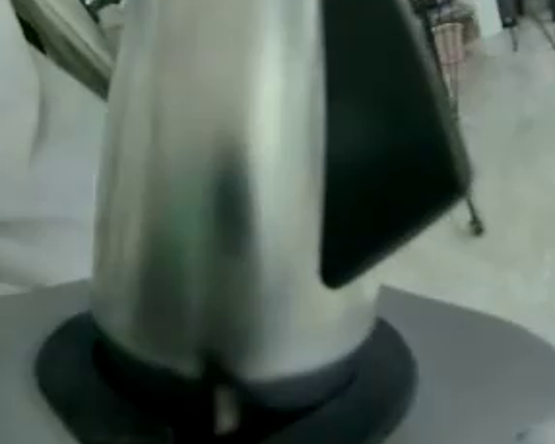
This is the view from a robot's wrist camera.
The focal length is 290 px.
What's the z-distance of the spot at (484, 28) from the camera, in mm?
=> 1864
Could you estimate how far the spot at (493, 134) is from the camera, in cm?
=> 126.4
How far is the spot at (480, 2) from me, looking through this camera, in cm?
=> 173.4
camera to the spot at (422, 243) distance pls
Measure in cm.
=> 109.2
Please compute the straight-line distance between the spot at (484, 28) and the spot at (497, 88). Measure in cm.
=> 96.6
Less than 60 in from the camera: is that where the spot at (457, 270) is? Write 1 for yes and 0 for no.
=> 1
